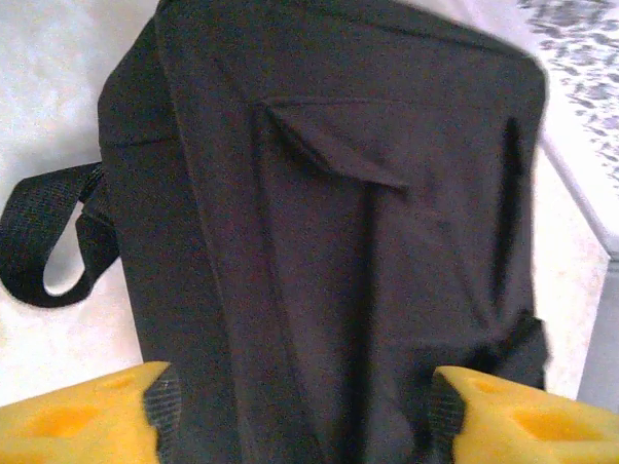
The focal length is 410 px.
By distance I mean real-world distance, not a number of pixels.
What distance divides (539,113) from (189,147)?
0.740 ft

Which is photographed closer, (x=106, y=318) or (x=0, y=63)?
(x=0, y=63)

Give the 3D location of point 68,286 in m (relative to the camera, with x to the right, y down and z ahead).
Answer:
(-0.127, 0.029, 0.209)

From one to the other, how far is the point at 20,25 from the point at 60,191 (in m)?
0.09

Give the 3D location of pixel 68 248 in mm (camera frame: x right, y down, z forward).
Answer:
(-127, 9, 208)

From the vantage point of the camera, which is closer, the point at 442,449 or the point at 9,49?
the point at 442,449

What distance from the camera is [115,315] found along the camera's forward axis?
0.22 m

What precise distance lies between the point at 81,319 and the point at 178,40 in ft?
0.53

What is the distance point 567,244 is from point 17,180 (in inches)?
26.92

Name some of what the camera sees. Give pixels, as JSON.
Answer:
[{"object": "student bag", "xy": [328, 224]}]

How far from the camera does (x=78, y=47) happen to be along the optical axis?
20.8cm

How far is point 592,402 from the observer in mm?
727

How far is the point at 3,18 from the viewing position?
189 millimetres

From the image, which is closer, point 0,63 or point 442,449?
point 442,449

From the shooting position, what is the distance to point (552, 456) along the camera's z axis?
0.06 metres

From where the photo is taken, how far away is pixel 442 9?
1.317 ft

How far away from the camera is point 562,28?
0.42m

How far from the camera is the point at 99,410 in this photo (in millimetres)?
67
